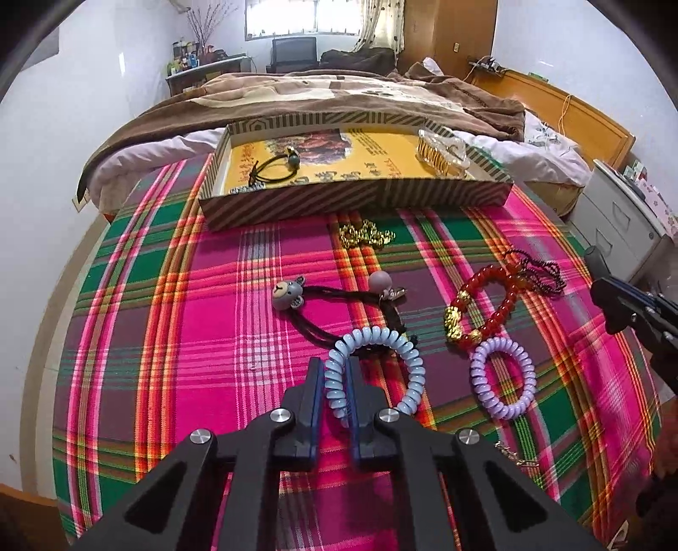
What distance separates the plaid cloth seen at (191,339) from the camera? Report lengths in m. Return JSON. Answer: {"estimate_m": 0.144}
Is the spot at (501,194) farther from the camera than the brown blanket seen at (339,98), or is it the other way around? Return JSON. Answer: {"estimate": "brown blanket seen at (339,98)"}
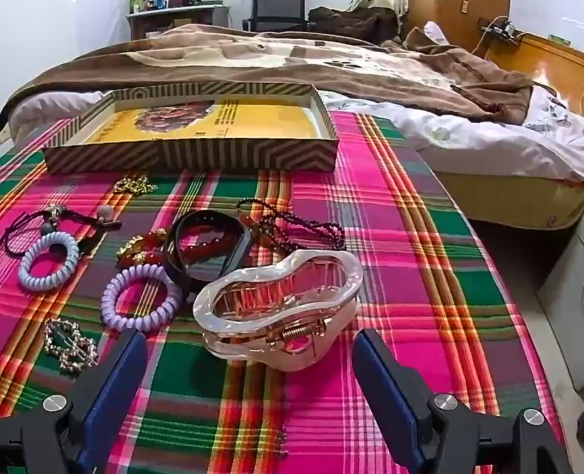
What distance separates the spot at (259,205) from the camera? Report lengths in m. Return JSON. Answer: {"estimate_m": 0.281}
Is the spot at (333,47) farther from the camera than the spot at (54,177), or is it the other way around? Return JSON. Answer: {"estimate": "spot at (333,47)"}
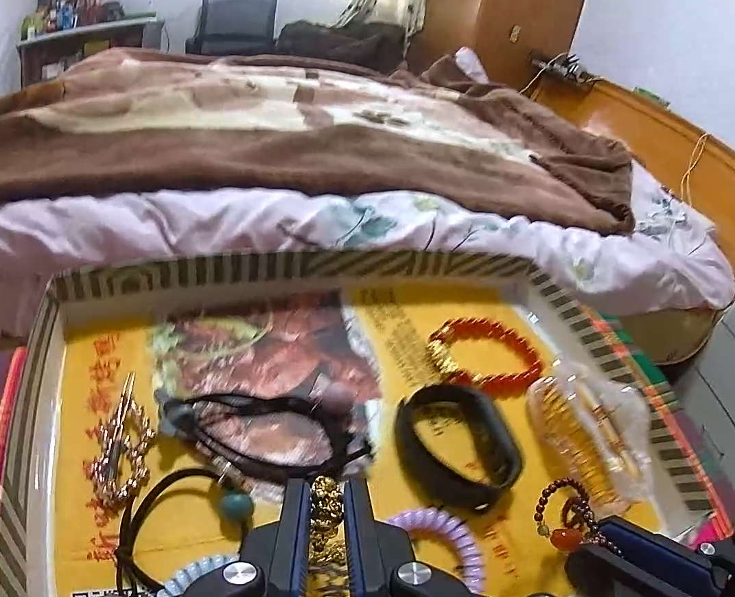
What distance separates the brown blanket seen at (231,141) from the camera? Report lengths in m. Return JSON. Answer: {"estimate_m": 0.609}
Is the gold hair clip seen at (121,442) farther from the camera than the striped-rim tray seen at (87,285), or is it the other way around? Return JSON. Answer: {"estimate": "striped-rim tray"}
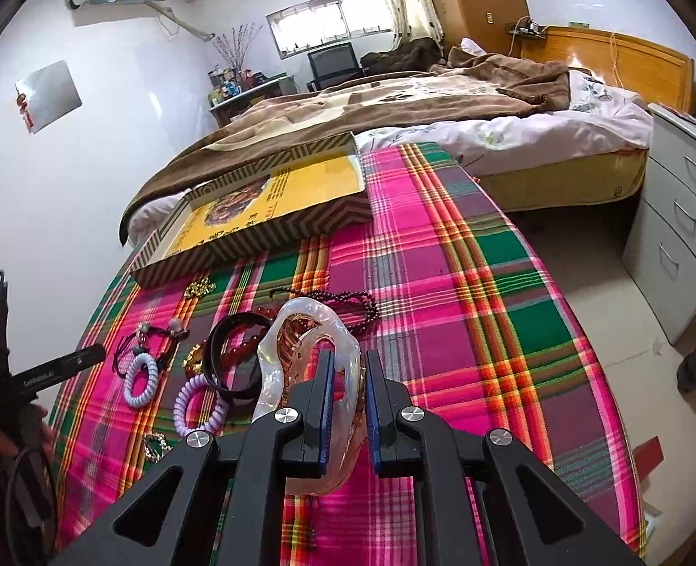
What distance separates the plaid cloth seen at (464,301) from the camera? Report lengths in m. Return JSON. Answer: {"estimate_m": 0.183}
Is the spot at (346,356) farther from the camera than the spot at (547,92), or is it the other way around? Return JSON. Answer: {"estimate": "spot at (547,92)"}
